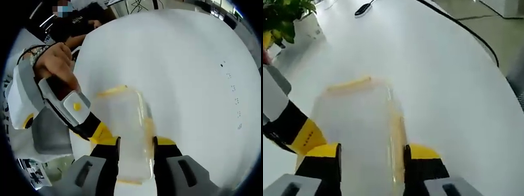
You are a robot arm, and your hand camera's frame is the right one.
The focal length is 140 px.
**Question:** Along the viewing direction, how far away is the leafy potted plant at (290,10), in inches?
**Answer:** Roughly 11.7 inches from the viewpoint.

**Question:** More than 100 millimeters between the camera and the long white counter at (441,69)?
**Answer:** yes

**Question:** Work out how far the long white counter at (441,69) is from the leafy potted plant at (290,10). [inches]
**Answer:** I get 19.3 inches.

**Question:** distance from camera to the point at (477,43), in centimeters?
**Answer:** Approximately 25.3 centimeters.

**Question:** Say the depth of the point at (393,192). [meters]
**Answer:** The depth is 0.150 meters.

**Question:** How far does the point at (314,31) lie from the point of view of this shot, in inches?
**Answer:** The point at (314,31) sits about 16.5 inches away.

